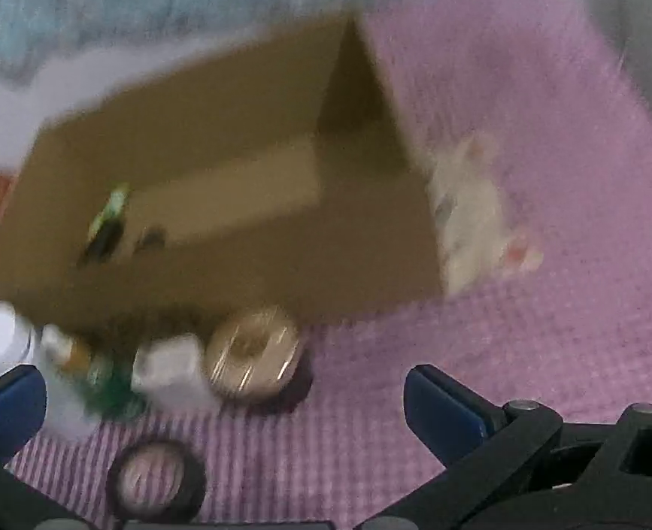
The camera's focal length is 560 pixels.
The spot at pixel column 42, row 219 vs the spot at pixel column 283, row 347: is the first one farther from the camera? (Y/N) Y
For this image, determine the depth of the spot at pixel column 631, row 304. Roughly 290mm from the viewpoint.
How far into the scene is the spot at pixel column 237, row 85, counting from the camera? The camera is 433mm from the spot at pixel column 237, row 85.
